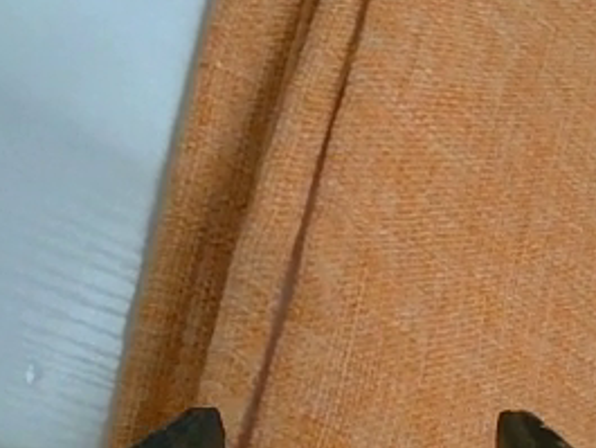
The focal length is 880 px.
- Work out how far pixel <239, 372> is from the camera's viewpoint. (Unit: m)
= 0.186
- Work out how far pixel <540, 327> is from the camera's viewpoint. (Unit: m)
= 0.243
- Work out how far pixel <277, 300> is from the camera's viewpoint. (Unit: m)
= 0.199
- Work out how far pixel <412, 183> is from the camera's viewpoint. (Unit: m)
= 0.231
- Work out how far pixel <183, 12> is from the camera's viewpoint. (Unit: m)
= 0.227
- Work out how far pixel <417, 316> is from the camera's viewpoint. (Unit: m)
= 0.219
